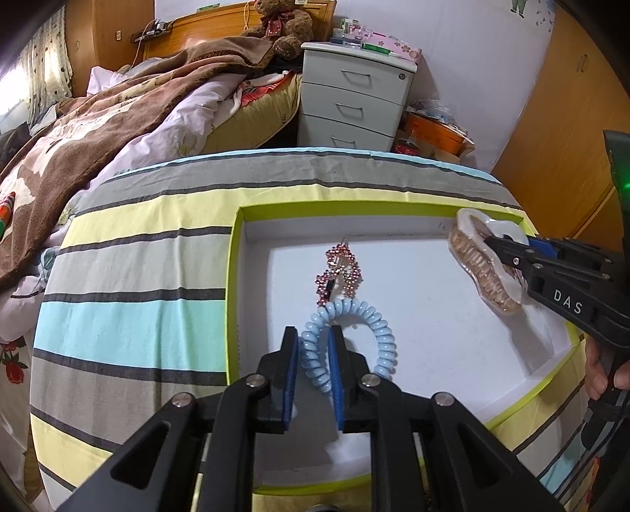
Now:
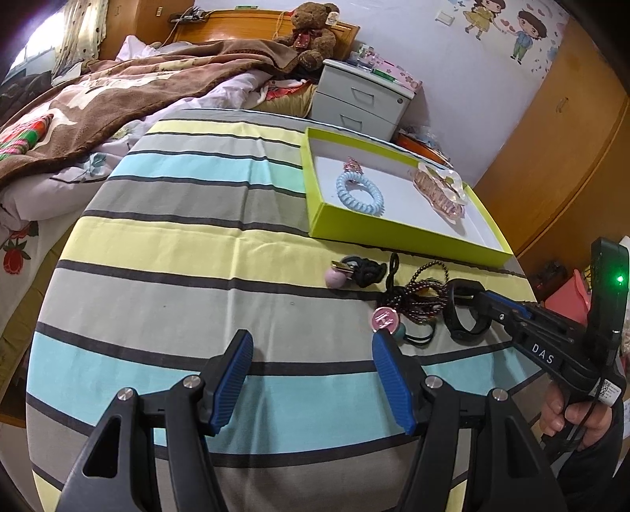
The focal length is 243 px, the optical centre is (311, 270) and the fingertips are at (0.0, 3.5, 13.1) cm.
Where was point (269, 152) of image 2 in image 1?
[190, 268]
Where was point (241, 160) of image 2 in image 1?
[148, 305]
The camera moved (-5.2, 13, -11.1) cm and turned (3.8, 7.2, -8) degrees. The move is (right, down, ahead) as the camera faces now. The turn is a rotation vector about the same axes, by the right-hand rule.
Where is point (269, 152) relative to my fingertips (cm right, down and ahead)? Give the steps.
Same point in image 1: (190, 268)
Lens distortion: small
With the camera's turn undone = (190, 268) rotated by (-3.8, -7.2, 8) degrees = (150, 264)
Shift in x = 150 - 269 = -119 px
Pixels from centre = 150 - 311 = -161 px
Depth = (focal length * move right - pixels from centre * move ahead) / shift = (243 * (-5.2) - (-161) * (-11.1)) / (-119) = (-1263.6 - 1787.1) / (-119) = -3050.7 / (-119) = 25.6 cm
Right of the camera ~ -4.9 cm
Down from the camera ~ -13.9 cm
Offset = (right, down, depth) - fingertips = (-4.9, -13.9, 25.6) - (0.0, 3.5, 13.1) = (-4.9, -17.4, 12.5) cm
Between the fingers? no
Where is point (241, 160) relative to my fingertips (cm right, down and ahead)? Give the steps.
Same point in image 1: (148, 305)
Lens distortion: too large to triangulate
Depth ~ 22.6 cm
Right of the camera ~ -7.3 cm
Down from the camera ~ -11.5 cm
Offset = (right, down, depth) - fingertips = (-7.3, -11.5, 22.6) - (0.0, 3.5, 13.1) = (-7.3, -15.0, 9.5) cm
Between the fingers? no
